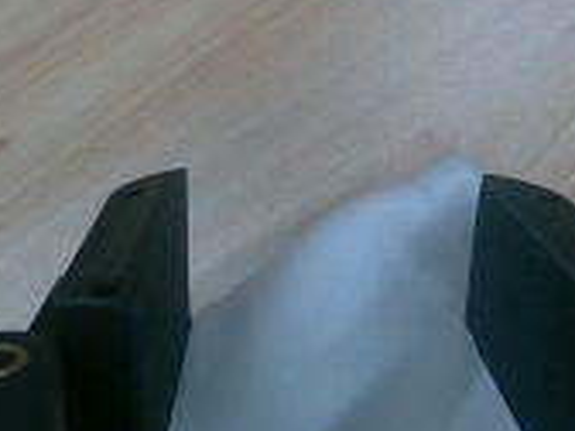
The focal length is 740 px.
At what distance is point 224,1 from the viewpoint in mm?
168

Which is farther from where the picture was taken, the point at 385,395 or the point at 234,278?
the point at 234,278

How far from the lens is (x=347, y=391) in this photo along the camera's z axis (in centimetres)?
12.2

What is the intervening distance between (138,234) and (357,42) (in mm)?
91

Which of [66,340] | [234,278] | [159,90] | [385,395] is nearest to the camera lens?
[66,340]

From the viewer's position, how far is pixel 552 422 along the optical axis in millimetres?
82

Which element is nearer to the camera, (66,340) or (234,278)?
(66,340)

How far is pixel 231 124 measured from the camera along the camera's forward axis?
15.8 centimetres

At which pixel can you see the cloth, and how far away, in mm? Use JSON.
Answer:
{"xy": [391, 326], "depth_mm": 125}

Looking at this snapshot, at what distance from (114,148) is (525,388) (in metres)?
0.103

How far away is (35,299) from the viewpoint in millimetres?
151

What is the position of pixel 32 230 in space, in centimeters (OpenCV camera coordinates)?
(-5.4, 0.3, 15.6)

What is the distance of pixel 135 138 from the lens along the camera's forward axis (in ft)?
0.525

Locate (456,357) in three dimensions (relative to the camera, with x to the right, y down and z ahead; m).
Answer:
(0.027, 0.022, 0.120)

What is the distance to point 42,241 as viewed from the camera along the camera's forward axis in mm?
155

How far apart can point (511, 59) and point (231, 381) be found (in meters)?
0.087

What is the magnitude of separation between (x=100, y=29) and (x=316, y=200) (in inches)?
2.64

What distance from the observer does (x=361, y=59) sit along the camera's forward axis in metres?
0.160
